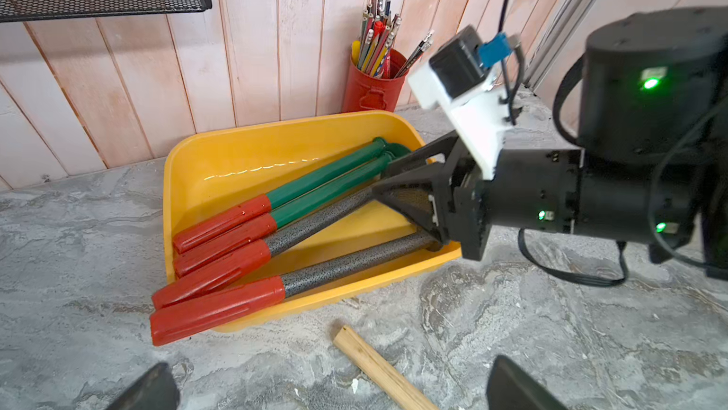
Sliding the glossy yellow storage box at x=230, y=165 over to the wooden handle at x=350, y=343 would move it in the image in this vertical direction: down.
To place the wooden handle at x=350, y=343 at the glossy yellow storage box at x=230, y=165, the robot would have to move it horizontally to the left in the image.
